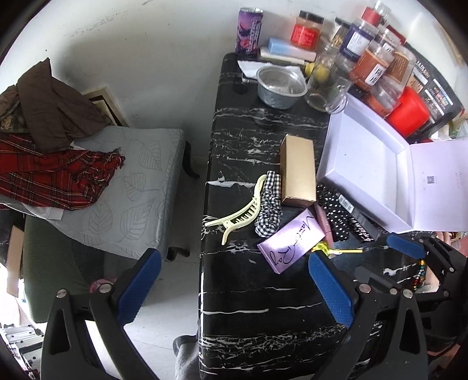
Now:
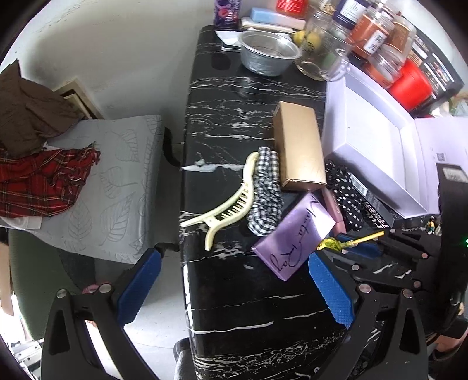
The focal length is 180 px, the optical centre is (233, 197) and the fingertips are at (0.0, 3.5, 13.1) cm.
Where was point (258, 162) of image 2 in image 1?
[265, 182]
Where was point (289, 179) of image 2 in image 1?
[287, 197]
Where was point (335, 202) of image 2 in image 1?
[325, 217]
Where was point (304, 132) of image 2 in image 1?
[303, 160]
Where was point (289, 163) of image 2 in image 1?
[288, 184]
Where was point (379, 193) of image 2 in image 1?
[366, 211]
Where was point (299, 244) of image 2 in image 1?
[293, 246]
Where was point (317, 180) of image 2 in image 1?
[309, 198]
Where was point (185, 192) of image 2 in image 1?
[208, 201]
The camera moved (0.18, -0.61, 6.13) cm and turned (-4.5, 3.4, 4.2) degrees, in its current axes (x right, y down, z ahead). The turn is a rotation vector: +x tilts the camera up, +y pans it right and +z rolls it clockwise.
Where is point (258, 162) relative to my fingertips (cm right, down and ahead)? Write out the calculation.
In image 1: (265, 182)
Lens distortion: small
Without the rotation = (265, 182) rotated by (4.5, -3.4, -4.2) degrees = (253, 166)
Parallax in x = 253 - 258 = -5 px, too small to triangulate
Depth ≈ 18.2 cm
Right of the camera ≈ 2.6 cm
Down from the camera ≈ -3.7 cm
Offset = (right, down, depth) - fingertips = (2.6, -3.7, 18.2) - (0.0, 3.5, 13.1) = (2.6, -7.2, 5.1) cm
Would the fingertips close on that exact spot? no
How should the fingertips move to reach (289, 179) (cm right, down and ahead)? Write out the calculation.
In image 1: (287, 197)
Lens distortion: small
Without the rotation = (287, 197) rotated by (4.5, -3.4, -4.2) degrees = (275, 179)
Parallax in x = 275 - 289 = -14 px
Pixels from centre = 275 - 233 = 42 px
Depth = (focal length * move right - pixels from centre * move ahead) / parallax = (180 * 0.18 - 42 * 6.13) / (-14) = (32.4 - 257.46) / (-14) = -225.06 / (-14) = 16.1 cm
Right of the camera ≈ 5.2 cm
Down from the camera ≈ -1.7 cm
Offset = (right, down, depth) - fingertips = (5.2, -1.7, 16.1) - (0.0, 3.5, 13.1) = (5.2, -5.2, 3.0) cm
Would the fingertips close on that exact spot? no
